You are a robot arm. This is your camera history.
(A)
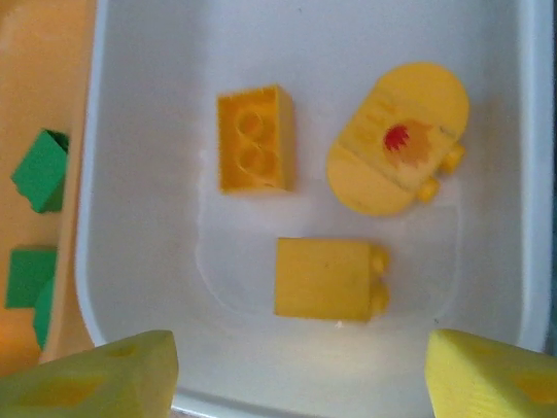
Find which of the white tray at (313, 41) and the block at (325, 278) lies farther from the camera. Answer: white tray
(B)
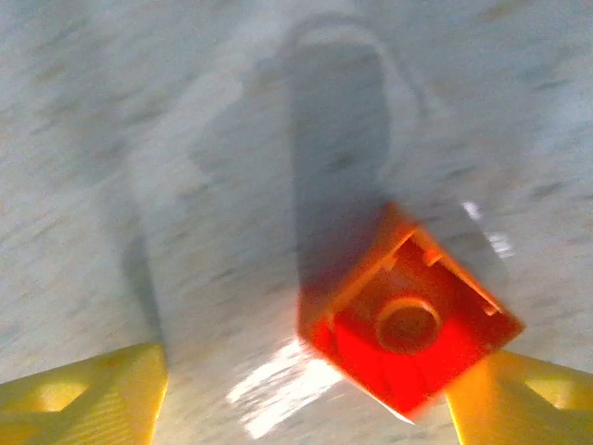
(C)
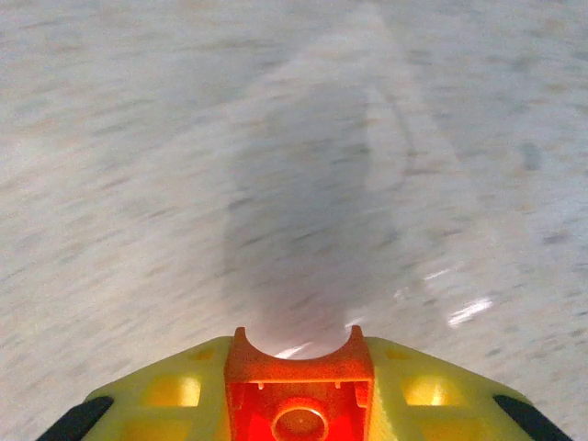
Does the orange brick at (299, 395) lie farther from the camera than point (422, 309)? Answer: No
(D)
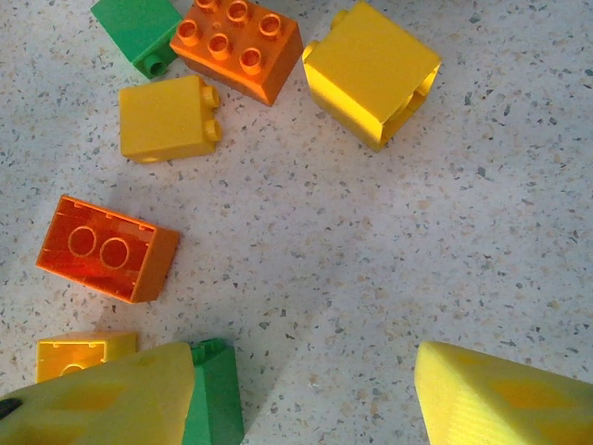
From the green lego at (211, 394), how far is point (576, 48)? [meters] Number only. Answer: 0.198
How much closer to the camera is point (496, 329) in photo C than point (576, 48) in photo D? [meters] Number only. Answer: 0.038
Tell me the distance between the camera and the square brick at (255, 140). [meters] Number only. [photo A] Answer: 0.180
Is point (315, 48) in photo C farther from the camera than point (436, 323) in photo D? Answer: No
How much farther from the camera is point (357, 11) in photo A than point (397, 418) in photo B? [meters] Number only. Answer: 0.089
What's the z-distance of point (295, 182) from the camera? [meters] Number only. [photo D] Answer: 0.160
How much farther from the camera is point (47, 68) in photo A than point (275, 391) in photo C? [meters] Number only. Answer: 0.186
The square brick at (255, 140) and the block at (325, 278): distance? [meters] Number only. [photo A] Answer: 0.068
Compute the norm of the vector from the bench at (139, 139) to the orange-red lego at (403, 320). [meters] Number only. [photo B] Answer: 0.069
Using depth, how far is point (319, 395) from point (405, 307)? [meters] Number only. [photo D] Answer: 0.050
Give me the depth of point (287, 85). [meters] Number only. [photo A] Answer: 0.200
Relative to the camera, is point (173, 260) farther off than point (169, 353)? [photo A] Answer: Yes
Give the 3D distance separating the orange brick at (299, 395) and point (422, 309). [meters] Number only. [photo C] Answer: 0.051
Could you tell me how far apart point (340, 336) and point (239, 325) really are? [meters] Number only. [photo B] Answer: 0.027
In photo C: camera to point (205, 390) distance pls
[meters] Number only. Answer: 0.067
